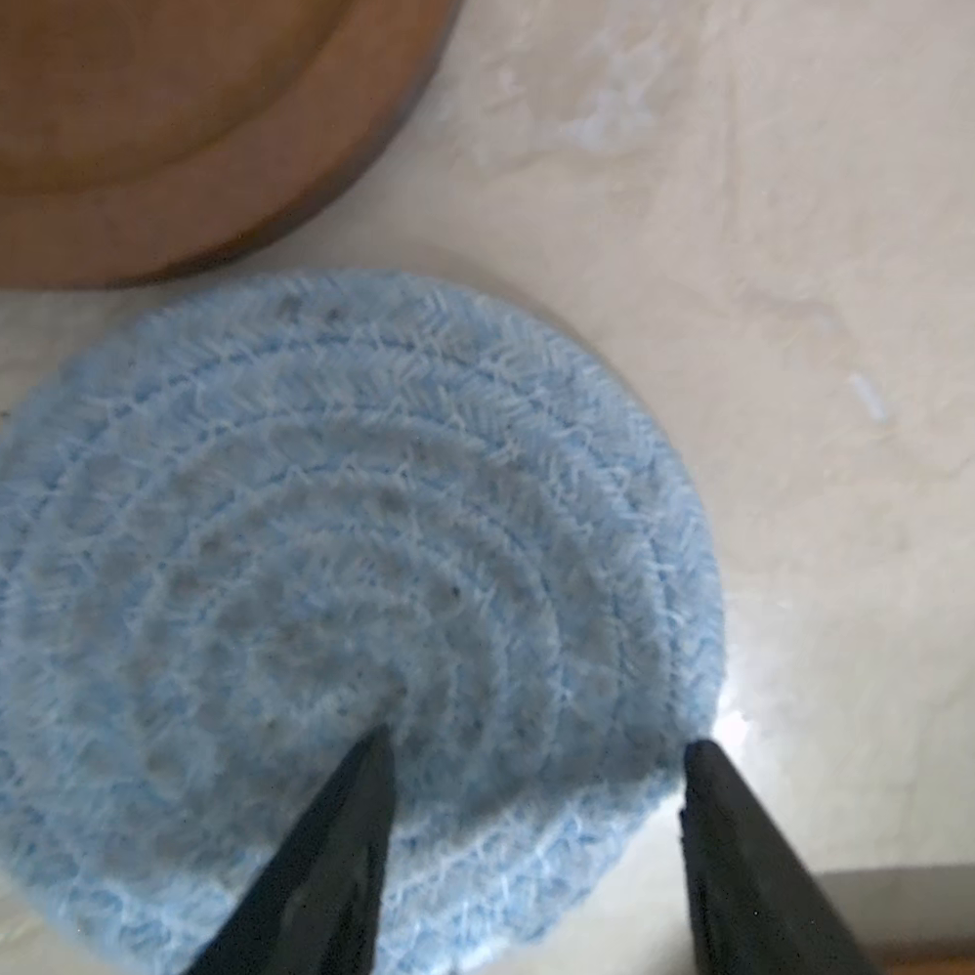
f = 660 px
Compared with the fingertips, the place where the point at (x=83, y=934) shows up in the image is lower.
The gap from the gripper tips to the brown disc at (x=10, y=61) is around 10.6 centimetres.
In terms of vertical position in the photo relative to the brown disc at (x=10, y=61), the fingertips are further down.
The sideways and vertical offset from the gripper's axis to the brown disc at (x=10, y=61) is 5.7 centimetres left and 8.7 centimetres up.
